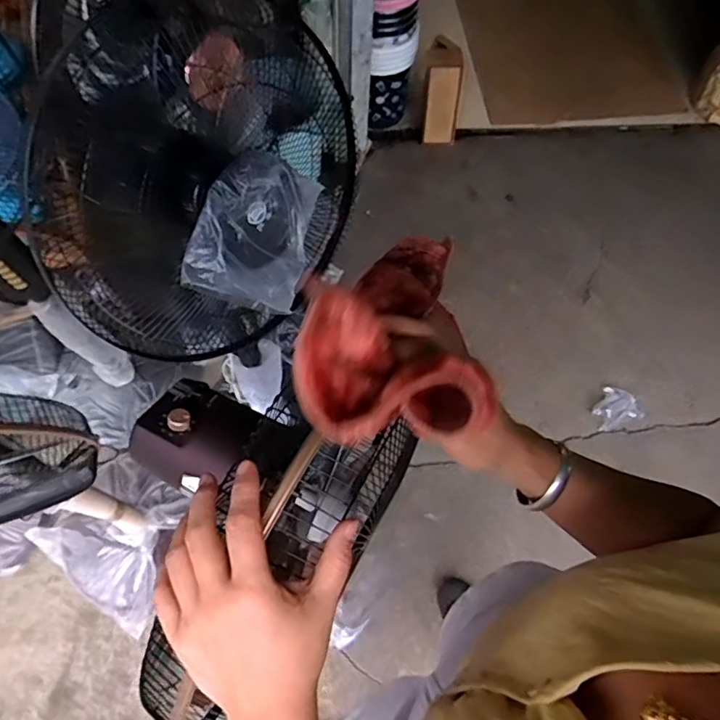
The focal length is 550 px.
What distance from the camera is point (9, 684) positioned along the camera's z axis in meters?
1.254

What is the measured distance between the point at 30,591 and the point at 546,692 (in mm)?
1422

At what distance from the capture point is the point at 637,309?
1705mm

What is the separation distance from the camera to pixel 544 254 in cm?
175.7

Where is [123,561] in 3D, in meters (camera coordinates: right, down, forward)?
(-0.560, 0.478, 1.316)

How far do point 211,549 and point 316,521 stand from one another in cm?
22.4

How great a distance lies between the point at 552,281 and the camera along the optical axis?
1719 mm

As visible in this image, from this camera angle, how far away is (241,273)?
608mm

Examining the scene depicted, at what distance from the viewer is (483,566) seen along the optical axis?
1.357m

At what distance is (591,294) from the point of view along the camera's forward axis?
1.711 m

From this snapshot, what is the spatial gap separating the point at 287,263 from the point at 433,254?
24.4 cm

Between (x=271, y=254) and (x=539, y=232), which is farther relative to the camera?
(x=539, y=232)

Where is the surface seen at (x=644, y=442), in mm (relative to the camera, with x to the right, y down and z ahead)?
(759, 219, 1477)

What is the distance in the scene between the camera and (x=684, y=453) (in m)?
1.444

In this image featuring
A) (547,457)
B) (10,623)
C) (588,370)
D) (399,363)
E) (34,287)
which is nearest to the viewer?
(399,363)

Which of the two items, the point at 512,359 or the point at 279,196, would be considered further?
the point at 512,359

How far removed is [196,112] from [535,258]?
1.188m

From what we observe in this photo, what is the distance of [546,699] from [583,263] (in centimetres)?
168.1

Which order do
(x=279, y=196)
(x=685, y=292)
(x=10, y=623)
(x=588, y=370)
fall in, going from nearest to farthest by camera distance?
(x=279, y=196) < (x=10, y=623) < (x=588, y=370) < (x=685, y=292)

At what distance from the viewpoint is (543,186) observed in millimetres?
1896

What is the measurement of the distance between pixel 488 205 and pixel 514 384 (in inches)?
25.74

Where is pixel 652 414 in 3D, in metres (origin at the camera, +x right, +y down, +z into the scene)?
(0.788, 0.147, 1.492)
